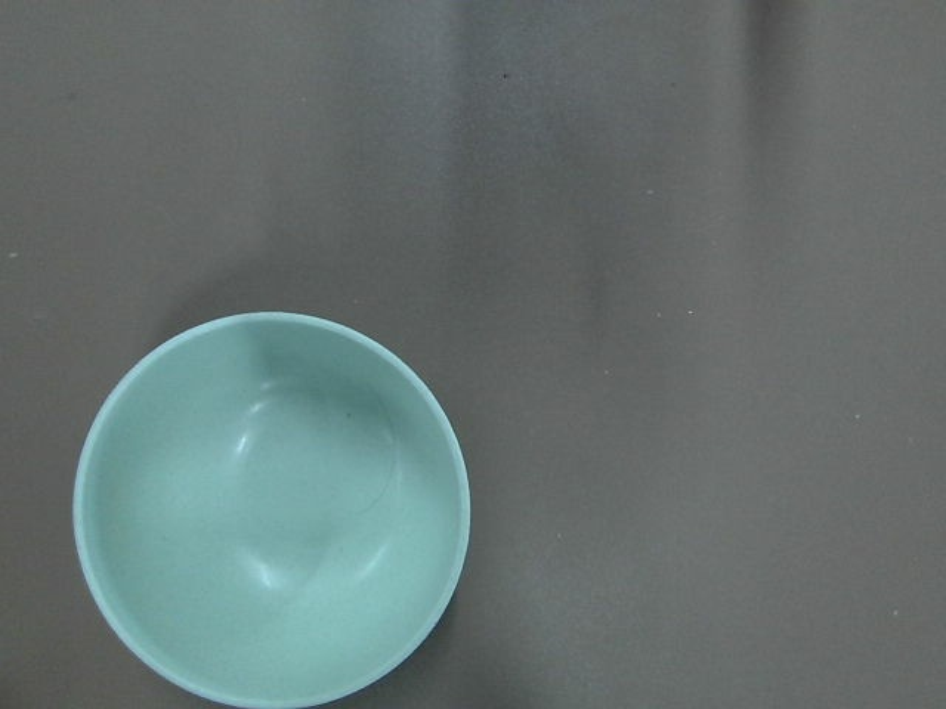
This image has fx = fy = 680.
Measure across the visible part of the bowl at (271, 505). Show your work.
Real span ≈ 13.4 cm
Edge pixels: (74, 510), (469, 510)
Apparent span = 469 - 74 = 395 px
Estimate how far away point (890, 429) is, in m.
0.286
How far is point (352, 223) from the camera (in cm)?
28.8
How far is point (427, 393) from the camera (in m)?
0.232
